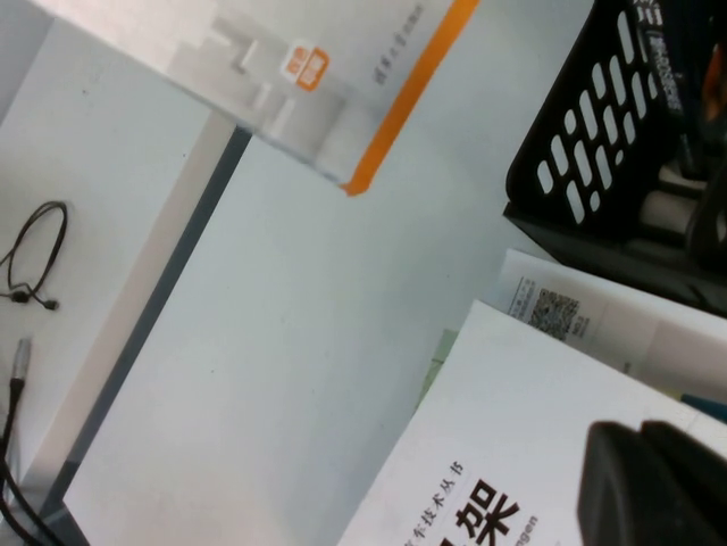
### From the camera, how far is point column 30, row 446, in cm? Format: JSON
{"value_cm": 71.9}

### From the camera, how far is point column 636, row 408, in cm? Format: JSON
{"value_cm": 25.5}

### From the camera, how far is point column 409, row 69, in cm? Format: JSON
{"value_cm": 22.6}

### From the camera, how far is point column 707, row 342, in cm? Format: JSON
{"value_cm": 28.2}

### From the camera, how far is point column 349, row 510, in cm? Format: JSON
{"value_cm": 42.9}

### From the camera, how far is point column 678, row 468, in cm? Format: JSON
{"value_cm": 9.7}

